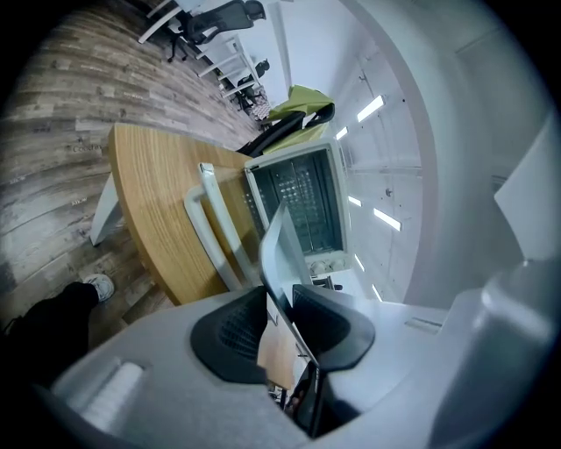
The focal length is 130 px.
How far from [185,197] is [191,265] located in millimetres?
97

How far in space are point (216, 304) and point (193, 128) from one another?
6.201 ft

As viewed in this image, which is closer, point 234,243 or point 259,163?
point 234,243

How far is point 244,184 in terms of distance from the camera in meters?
0.386

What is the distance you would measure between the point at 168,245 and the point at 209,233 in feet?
0.209

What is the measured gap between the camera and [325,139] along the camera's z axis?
299 mm

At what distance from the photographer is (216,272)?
0.202 m

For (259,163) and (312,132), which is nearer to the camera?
(259,163)

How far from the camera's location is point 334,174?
33.4 cm

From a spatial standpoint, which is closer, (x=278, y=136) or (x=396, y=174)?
(x=278, y=136)

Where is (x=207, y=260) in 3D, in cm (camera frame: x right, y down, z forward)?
(-11.3, 5.8, 19.0)

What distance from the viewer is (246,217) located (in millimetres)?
361

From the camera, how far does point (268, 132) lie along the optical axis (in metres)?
0.509

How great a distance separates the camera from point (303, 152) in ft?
1.068

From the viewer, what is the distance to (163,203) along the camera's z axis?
0.136 metres

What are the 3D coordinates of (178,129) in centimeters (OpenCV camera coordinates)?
(-102.3, -96.2, 97.9)

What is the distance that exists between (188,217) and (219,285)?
0.121 meters

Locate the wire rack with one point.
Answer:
(301, 197)
